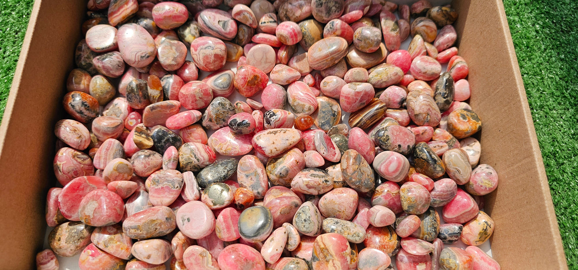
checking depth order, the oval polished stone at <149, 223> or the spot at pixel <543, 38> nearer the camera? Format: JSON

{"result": "oval polished stone at <149, 223>"}

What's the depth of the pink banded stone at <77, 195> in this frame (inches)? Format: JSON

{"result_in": 9.2}

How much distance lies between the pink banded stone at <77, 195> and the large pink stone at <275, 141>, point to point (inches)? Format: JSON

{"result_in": 4.8}

